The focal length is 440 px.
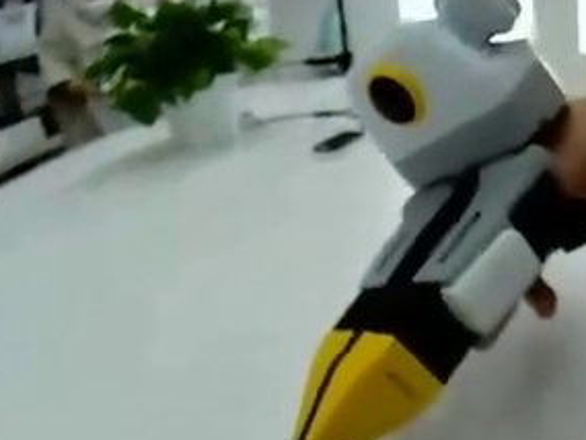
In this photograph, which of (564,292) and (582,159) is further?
(564,292)

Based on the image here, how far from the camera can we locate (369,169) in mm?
531

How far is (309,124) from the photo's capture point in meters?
0.864

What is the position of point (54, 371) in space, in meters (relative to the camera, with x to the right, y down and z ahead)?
(-0.161, 0.092, 0.247)

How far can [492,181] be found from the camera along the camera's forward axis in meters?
0.152

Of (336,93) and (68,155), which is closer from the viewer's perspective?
(68,155)

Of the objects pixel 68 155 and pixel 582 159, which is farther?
pixel 68 155

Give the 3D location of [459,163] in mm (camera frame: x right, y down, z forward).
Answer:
(70, -26, 176)

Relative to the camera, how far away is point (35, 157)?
2336 millimetres

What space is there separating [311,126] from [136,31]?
380mm

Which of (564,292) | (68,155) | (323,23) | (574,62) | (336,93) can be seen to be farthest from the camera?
(574,62)

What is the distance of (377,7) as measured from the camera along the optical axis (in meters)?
4.457

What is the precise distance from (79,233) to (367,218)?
34.0 cm

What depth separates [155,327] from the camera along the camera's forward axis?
0.911 feet

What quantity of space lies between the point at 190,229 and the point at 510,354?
31.9cm

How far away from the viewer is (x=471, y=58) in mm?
146

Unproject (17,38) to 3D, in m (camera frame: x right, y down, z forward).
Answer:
(-1.468, -1.043, 1.866)

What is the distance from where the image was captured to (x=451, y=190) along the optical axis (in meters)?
0.181

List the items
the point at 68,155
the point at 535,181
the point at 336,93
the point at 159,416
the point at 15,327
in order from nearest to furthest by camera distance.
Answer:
the point at 535,181, the point at 159,416, the point at 15,327, the point at 68,155, the point at 336,93

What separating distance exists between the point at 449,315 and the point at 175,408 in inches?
5.97

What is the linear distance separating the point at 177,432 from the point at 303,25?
498.6 cm

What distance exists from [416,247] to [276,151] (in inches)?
20.72

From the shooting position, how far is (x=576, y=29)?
364.2 centimetres
